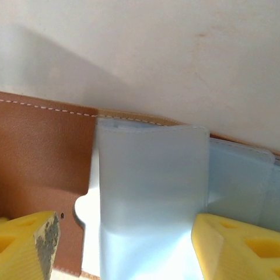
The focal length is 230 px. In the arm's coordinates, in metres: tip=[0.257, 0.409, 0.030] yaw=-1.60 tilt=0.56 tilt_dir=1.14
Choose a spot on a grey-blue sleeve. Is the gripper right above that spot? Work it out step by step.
Grey-blue sleeve: at (149, 192)
Where the gripper would land: (128, 221)
Offset right in the image ≈ 0.008 m
Offset up in the image ≈ 0.014 m
Image right, in the arm's axes = (cos(yaw), sin(yaw)) = (cos(-1.60), sin(-1.60)) = (-0.029, -1.000)
Image up, in the arm's axes = (-sin(yaw), cos(yaw)) = (1.000, -0.029)
Move = offset right × image right + offset up × image up = 0.008 × (-0.029, -1.000) + 0.014 × (1.000, -0.029) = (0.014, -0.008) m
New position = tip + move = (0.257, 0.409) + (0.014, -0.008) = (0.271, 0.401) m
Length of the move = √(0.014² + (-0.008)²) = 0.016 m
Lined up (within 0.02 m)? 0.016 < 0.02, so yes
